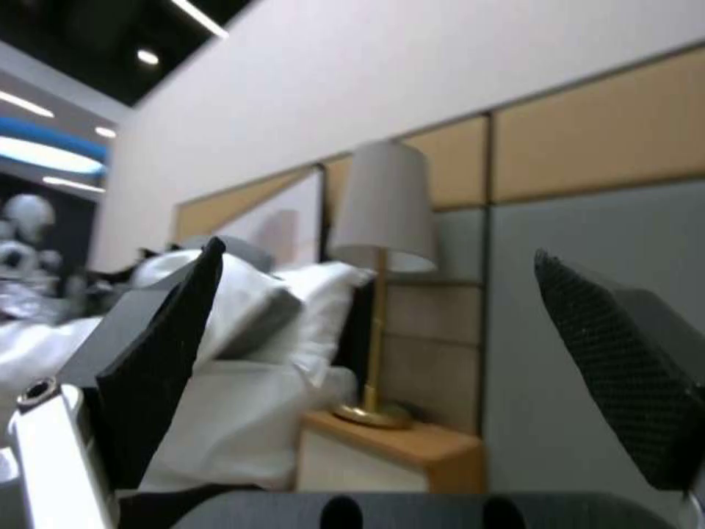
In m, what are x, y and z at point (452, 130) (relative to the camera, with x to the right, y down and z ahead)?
(0.315, -0.319, 1.138)

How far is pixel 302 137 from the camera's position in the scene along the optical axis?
1671 mm

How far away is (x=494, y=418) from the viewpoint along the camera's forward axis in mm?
954

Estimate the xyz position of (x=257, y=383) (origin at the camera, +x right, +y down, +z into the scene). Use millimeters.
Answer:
(-244, 228, 902)

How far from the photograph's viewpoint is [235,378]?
861 millimetres

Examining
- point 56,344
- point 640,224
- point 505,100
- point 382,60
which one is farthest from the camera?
point 382,60

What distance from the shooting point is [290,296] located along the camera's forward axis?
1.073 metres

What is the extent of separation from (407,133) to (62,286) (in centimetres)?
101.4

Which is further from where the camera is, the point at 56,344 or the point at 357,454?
the point at 357,454

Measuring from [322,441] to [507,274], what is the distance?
0.595m

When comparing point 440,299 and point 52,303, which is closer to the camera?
point 52,303

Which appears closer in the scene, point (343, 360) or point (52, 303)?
point (52, 303)

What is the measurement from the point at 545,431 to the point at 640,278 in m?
0.341

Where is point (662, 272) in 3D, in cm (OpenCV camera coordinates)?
(66.6, 1.5, 76.2)

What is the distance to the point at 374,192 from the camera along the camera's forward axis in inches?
37.10

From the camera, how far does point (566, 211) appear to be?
35.33 inches

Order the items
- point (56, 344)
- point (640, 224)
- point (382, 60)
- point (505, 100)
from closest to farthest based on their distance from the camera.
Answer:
1. point (56, 344)
2. point (640, 224)
3. point (505, 100)
4. point (382, 60)

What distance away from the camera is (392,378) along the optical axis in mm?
1178

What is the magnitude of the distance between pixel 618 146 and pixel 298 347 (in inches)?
36.20

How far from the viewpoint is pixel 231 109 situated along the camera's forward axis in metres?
2.166

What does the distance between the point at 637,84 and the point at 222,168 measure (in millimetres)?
1969

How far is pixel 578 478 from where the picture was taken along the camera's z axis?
0.815m

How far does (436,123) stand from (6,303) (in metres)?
1.126
